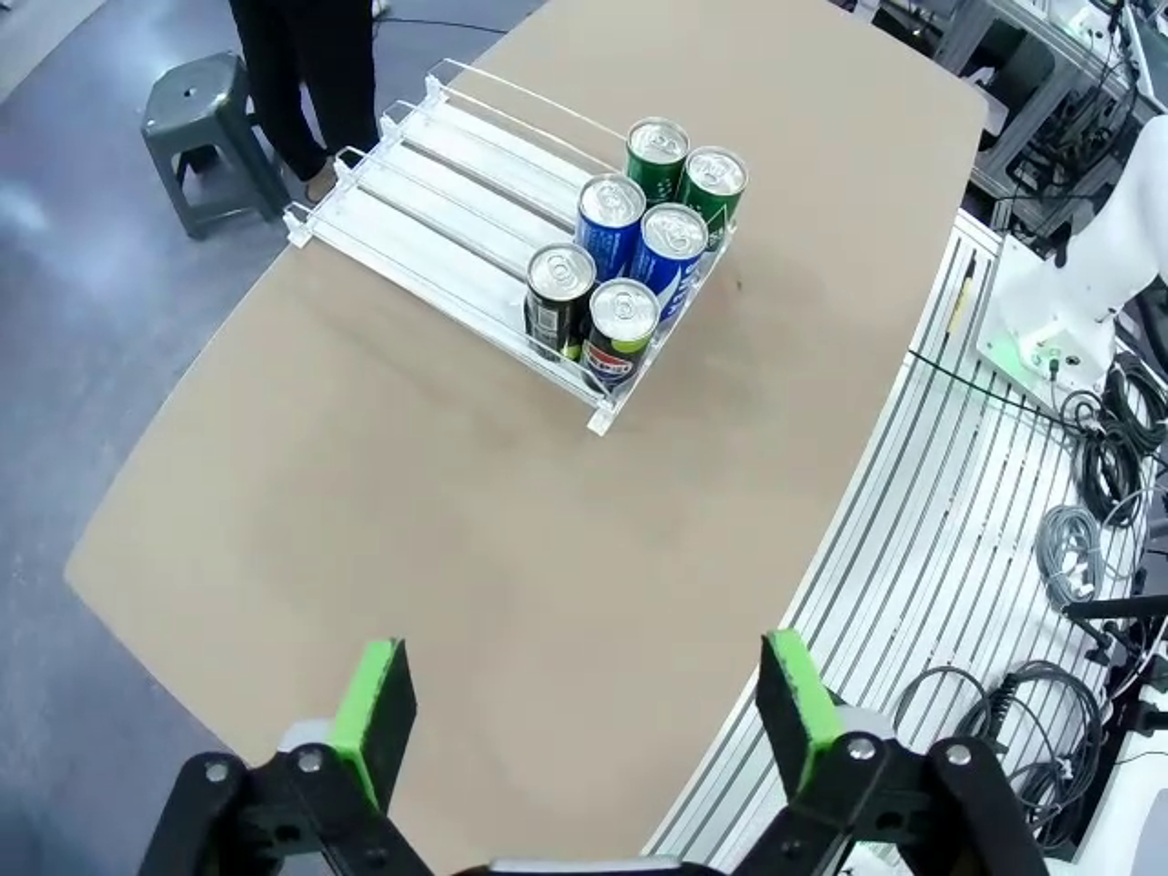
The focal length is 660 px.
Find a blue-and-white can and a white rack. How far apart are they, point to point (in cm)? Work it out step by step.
Blue-and-white can: pixel (676, 236), depth ≈ 47.4 cm
White rack: pixel (464, 187), depth ≈ 63.2 cm
Difference across the image ≈ 22.0 cm
Depth difference = 63.2 - 47.4 = 15.8 cm
Total distance = √(difference across the image² + depth difference²) = √(22.0² + 15.8²) = 27.1 cm
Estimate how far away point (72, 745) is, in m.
1.16
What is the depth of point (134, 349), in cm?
147.3
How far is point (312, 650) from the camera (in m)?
0.51
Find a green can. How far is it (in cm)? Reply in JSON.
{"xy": [716, 172], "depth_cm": 49.4}
